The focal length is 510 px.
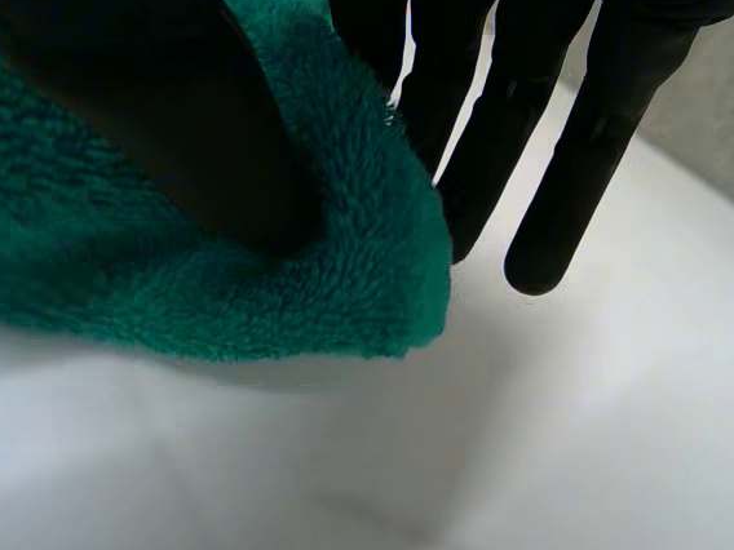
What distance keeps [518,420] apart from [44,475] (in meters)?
0.118

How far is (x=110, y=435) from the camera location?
0.104 metres

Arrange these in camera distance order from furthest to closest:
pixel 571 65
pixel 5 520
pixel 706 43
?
pixel 571 65 → pixel 706 43 → pixel 5 520

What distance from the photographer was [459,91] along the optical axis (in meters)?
0.138

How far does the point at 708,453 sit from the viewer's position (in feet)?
0.561

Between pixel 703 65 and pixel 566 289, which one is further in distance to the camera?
pixel 703 65

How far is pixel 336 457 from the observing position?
0.391ft

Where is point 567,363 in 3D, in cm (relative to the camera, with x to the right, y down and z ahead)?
(7.1, 3.1, 17.9)

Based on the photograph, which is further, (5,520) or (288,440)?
(288,440)

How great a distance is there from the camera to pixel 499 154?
131 millimetres

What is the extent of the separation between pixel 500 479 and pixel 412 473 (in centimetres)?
2.5

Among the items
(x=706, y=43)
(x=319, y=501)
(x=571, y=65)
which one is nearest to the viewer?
(x=319, y=501)

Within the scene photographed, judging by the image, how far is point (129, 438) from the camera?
105 millimetres

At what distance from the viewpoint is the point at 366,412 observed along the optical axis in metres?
0.132

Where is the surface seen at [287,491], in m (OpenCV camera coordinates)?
(-0.017, 0.047, 0.109)

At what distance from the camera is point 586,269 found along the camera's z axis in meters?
0.238

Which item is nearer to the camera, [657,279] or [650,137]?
[657,279]

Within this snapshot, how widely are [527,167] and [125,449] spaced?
0.272 metres

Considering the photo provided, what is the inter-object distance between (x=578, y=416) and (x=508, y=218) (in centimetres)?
11.2

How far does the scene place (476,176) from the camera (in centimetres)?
13.2

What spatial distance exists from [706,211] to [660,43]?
378mm

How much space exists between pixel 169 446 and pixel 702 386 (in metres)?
0.201

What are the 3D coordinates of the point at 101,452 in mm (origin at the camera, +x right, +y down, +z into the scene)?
(-53, 35, 101)
